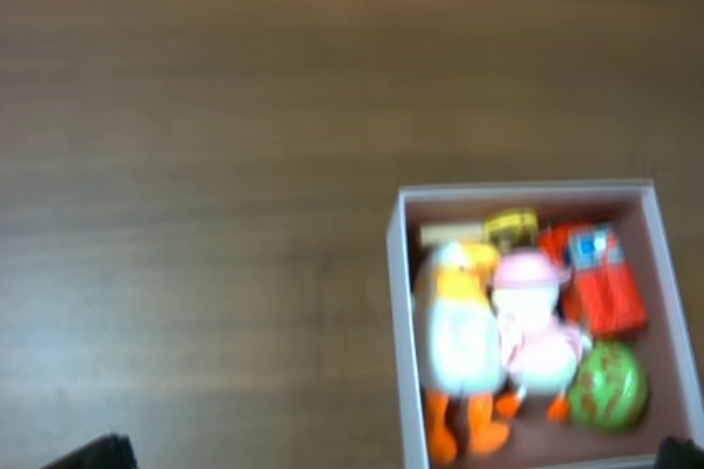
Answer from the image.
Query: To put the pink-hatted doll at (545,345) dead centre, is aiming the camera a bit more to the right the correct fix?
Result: Yes.
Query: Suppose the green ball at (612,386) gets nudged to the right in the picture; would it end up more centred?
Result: No.
